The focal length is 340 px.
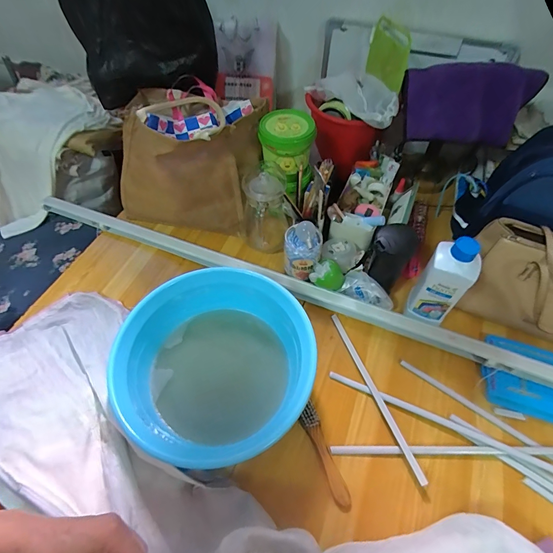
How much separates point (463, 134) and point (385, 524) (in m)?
0.803

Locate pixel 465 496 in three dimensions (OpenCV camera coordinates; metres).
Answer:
(0.309, 0.361, 0.580)

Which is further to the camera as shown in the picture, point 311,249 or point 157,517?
point 311,249

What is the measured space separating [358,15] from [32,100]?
971mm

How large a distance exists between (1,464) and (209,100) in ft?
2.705

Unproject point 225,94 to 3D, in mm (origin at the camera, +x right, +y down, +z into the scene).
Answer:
(-155, -554, 1026)

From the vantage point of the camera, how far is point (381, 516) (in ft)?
1.866

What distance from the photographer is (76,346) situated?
703mm

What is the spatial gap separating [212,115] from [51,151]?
530 millimetres

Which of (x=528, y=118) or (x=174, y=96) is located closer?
(x=174, y=96)

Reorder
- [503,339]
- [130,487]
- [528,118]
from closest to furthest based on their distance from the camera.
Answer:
[130,487]
[503,339]
[528,118]

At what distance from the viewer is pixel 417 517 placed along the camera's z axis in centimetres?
56.5

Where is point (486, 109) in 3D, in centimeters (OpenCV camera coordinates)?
(45.9, -36.6, 75.4)

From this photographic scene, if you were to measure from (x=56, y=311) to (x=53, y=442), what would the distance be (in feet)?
0.934

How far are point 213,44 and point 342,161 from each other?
456 mm

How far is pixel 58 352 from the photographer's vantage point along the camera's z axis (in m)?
0.703

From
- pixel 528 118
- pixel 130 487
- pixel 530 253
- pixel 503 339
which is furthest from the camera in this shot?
pixel 528 118

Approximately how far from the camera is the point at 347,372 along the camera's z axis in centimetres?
70.4

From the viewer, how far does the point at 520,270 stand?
0.664 meters

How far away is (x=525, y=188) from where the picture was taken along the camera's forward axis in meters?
0.671

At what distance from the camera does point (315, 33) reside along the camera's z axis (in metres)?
0.948

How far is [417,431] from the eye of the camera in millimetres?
640

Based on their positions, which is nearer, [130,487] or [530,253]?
[130,487]
